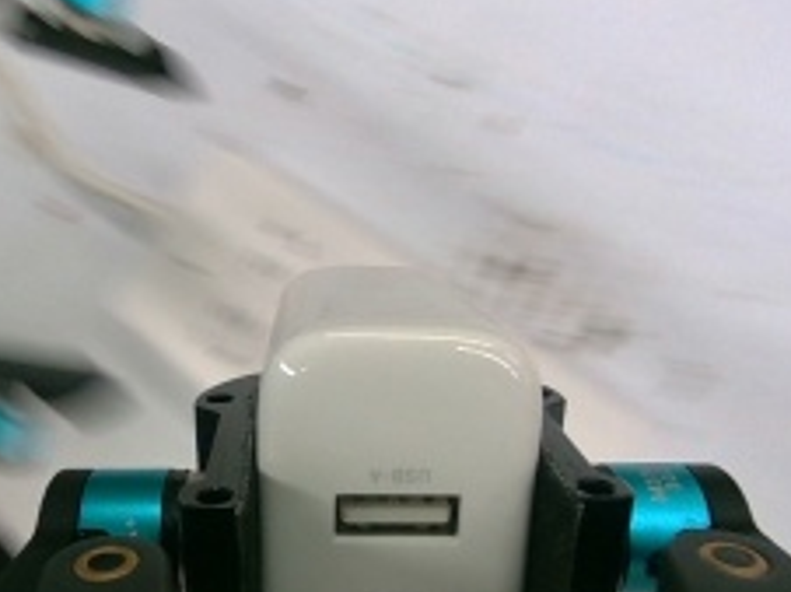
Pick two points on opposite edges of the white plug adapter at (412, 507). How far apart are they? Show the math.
Real span ≈ 3.0 cm
Edges: (264, 507), (530, 507)
Span in the image = 530 - 264 = 266 px
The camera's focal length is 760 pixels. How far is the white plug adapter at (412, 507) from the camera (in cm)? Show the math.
Distance from the camera = focal length · real span / span in the image = 760 · 3.0 / 266 = 8.6 cm
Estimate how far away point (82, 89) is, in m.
0.393
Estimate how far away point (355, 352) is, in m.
0.079
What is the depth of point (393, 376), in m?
0.080
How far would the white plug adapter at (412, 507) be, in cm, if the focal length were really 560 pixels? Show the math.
Distance from the camera = focal length · real span / span in the image = 560 · 3.0 / 266 = 6.3 cm
